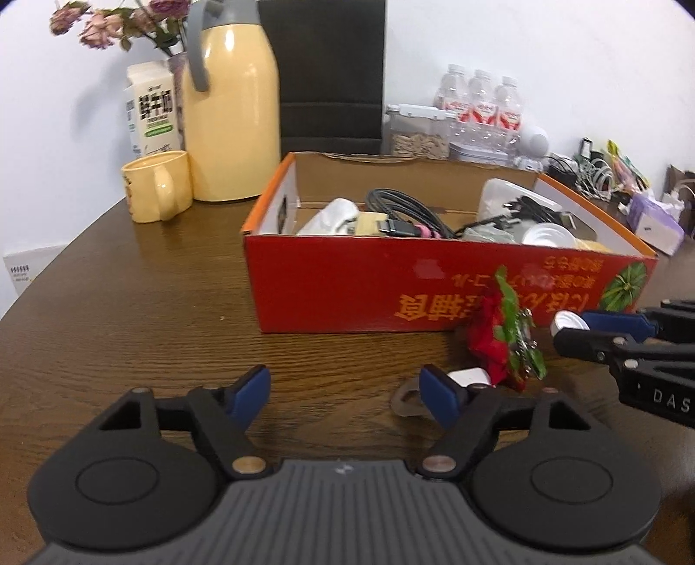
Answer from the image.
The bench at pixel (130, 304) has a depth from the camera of nine inches.
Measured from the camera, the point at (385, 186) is fifteen inches away.
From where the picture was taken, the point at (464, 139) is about twenty-two inches away.
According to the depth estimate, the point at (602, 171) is twenty-two inches from the camera.
